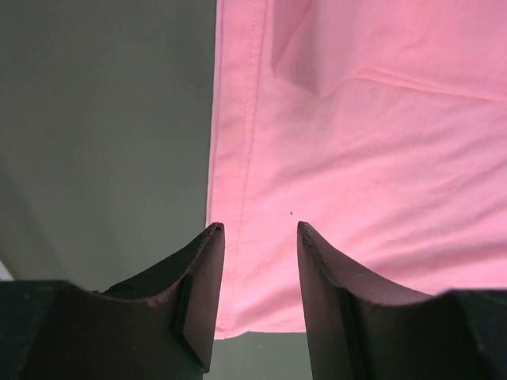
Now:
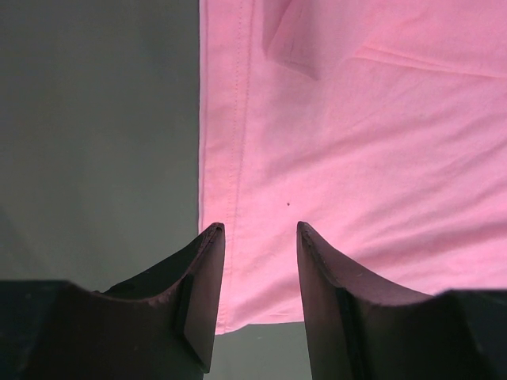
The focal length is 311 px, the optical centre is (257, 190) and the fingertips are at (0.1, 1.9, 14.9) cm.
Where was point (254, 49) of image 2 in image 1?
[263, 67]
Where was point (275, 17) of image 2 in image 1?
[283, 39]
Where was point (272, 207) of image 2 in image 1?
[275, 215]
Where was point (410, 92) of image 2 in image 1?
[409, 111]
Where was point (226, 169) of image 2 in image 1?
[234, 176]
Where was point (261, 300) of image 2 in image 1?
[262, 307]
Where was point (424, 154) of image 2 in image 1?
[424, 171]
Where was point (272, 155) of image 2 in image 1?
[278, 165]
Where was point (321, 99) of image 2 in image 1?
[324, 114]
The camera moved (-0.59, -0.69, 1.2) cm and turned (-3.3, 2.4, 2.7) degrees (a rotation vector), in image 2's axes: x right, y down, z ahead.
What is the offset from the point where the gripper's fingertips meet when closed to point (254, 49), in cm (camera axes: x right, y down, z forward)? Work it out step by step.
In image 1: (263, 67)
Lens distortion: small
Without the rotation = (263, 67) rotated by (3.3, -2.4, -2.7) degrees = (244, 46)
Disparity in x = 244 - 254 = -10 px
Pixels from centre = 244 - 257 = -13 px
Depth = (focal length * move right - pixels from centre * move ahead) / disparity = (311 * (-0.59) - (-13) * 1.2) / (-10) = (-183.49 - (-15.6)) / (-10) = -167.89 / (-10) = 16.8 cm
Right of the camera = (x - centre x) * depth / focal length = (254 - 257) * 16.8 / 311 = -0.2 cm
Down from the camera = (y - centre y) * depth / focal length = (49 - 190) * 16.8 / 311 = -7.6 cm
Offset = (right, down, depth) - fingertips = (-0.2, -7.6, 16.8) - (0.1, 1.9, 14.9) = (-0.3, -9.5, 1.9) cm
Between the fingers? no
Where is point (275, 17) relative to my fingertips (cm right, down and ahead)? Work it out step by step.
In image 1: (283, 39)
Lens distortion: small
Without the rotation = (283, 39) rotated by (3.3, -2.4, -2.7) degrees = (263, 16)
Disparity in x = 263 - 275 = -12 px
Pixels from centre = 263 - 257 = 6 px
Depth = (focal length * move right - pixels from centre * move ahead) / disparity = (311 * (-0.59) - 6 * 1.2) / (-12) = (-183.49 - 7.2) / (-12) = -190.69 / (-12) = 15.9 cm
Right of the camera = (x - centre x) * depth / focal length = (275 - 257) * 15.9 / 311 = 0.9 cm
Down from the camera = (y - centre y) * depth / focal length = (17 - 190) * 15.9 / 311 = -8.8 cm
Offset = (right, down, depth) - fingertips = (0.9, -8.8, 15.9) - (0.1, 1.9, 14.9) = (0.8, -10.7, 1.0) cm
Between the fingers? no
